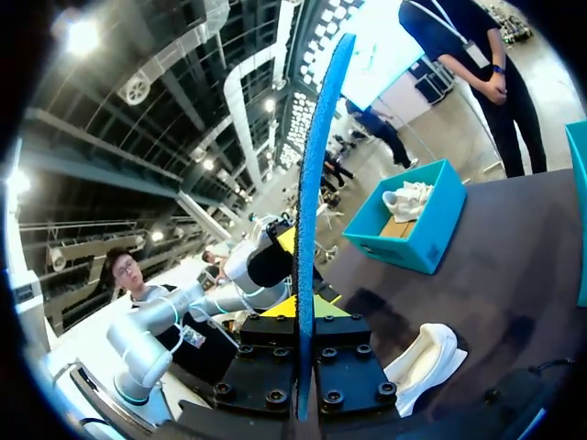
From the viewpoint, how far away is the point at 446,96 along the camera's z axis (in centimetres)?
319.8

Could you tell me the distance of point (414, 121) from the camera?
4242mm

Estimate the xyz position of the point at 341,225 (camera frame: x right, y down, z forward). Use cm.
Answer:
(69.2, -0.7, 376.1)

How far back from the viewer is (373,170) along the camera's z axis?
443.4cm

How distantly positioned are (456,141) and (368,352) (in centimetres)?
310.2

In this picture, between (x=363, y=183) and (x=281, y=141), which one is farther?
(x=281, y=141)

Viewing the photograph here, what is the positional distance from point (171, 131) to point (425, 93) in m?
6.96

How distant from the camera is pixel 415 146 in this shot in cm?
318.5

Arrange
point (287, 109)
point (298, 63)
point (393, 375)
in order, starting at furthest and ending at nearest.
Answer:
point (287, 109), point (298, 63), point (393, 375)

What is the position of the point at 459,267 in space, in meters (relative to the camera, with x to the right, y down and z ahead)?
(0.361, 0.099, 0.344)

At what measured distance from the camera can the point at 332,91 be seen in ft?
0.19

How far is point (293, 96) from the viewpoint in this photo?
20.639 feet

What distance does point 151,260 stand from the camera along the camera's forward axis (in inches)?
216.35

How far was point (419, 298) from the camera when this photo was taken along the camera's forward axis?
0.40 m

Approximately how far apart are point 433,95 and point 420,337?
5.89 m

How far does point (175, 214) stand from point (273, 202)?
12.774 feet

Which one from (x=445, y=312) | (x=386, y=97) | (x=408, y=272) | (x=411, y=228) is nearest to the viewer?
(x=445, y=312)

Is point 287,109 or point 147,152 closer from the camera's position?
point 147,152

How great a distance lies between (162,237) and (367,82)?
7.91 metres

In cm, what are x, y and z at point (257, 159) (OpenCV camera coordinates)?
(-184.9, -246.6, 682.9)

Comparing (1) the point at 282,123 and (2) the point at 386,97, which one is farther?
(1) the point at 282,123

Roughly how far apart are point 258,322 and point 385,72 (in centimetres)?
176.5

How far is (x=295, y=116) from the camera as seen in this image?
6.61 meters
